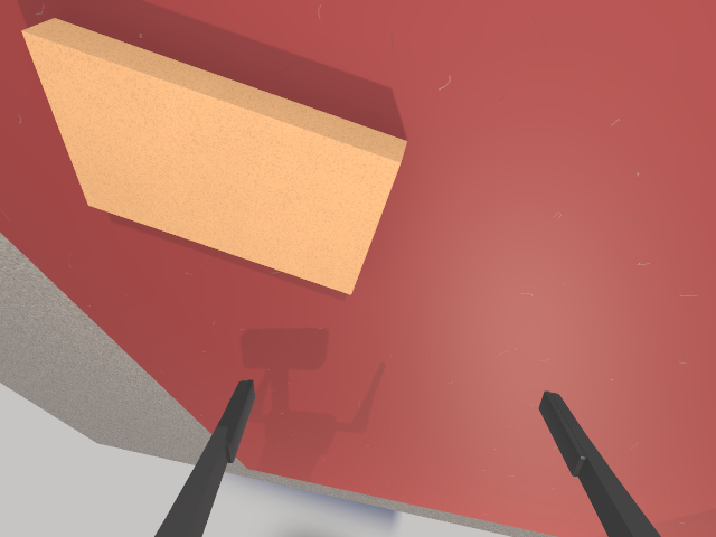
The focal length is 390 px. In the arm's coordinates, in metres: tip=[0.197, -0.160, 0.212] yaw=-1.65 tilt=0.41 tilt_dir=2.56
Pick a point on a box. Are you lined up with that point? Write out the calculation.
Box: pixel (215, 156)
Where the gripper would land: (440, 153)
Error right in the image ≈ -0.115 m
Error up in the image ≈ -0.007 m
Image right, in the arm's axes = (cos(yaw), sin(yaw)) = (cos(-1.65), sin(-1.65)) = (-0.079, -0.997)
Image up, in the arm's axes = (-sin(yaw), cos(yaw)) = (0.997, -0.079)
Move = error right × image right + error up × image up = -0.115 × (-0.079, -0.997) + (-0.007) × (0.997, -0.079) = (0.002, 0.115) m
Target = tip + move = (0.197, -0.160) + (0.002, 0.115) = (0.199, -0.045) m
Length of the move = √(0.002² + 0.115²) = 0.115 m
Lined up (within 0.02 m)? 0.115 ≥ 0.02, so no
